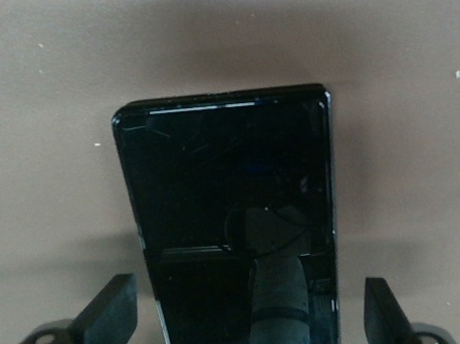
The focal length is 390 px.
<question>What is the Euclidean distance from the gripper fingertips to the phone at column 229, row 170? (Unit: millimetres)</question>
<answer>I estimate 62 millimetres.</answer>
